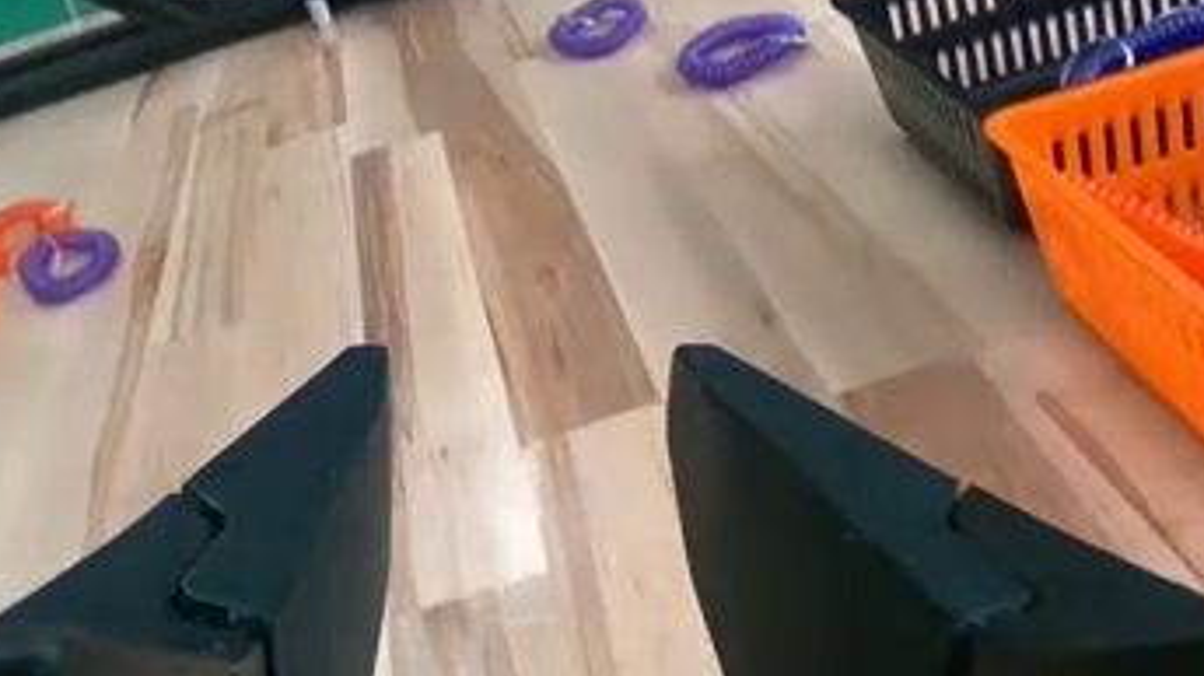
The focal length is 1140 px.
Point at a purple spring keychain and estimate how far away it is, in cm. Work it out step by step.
Location: (743, 47)
Opposite edges: (684, 75), (800, 17)
Span in pixels = sqrt((800 - 684)^2 + (75 - 17)^2) = 130 px
Physical span: about 6.0 cm
Depth = focal length * physical span / span in pixels = 1140 * 6.0 / 130 = 52.6 cm
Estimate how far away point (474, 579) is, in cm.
29.4
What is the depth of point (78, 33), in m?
0.803
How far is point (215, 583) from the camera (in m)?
0.062
